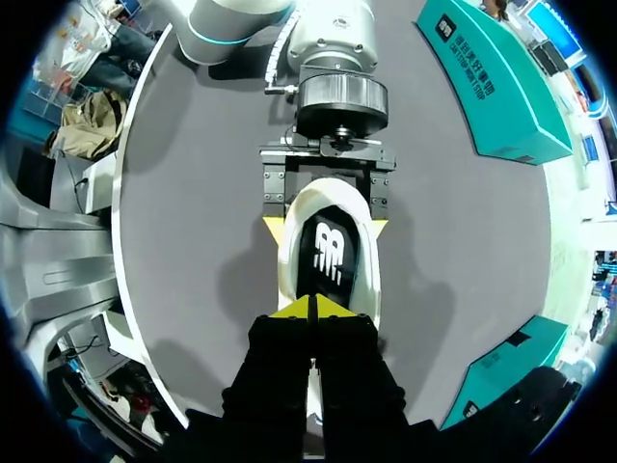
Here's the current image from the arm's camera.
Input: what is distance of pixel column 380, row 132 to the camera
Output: It's about 9.7 inches away.
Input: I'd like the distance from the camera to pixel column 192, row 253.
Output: 9.3 inches from the camera.
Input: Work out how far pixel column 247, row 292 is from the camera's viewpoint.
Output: I'd estimate 9.3 inches.
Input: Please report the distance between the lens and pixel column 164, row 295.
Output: 9.2 inches.
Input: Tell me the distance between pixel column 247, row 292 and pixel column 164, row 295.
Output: Roughly 5.6 inches.
